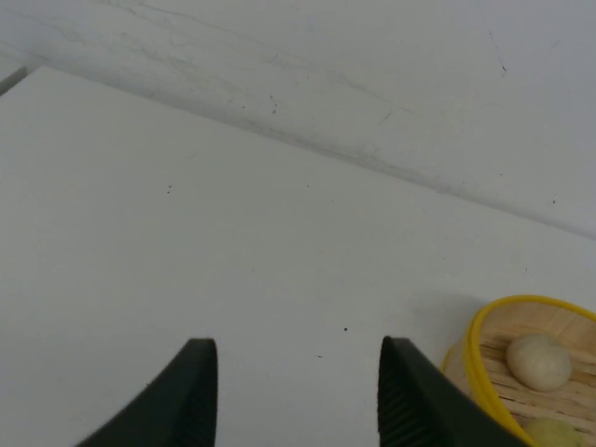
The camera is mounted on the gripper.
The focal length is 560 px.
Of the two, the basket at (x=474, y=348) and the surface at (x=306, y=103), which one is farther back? The surface at (x=306, y=103).
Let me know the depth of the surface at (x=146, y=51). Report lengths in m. 0.721 metres, roughly.
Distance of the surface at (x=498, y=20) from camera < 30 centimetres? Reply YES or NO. NO
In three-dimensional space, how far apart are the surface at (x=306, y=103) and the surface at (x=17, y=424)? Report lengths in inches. About 20.9 inches.
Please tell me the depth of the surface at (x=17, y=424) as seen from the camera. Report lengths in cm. Maybe 34.1 centimetres.
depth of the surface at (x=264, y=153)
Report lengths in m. The depth is 0.702 metres.
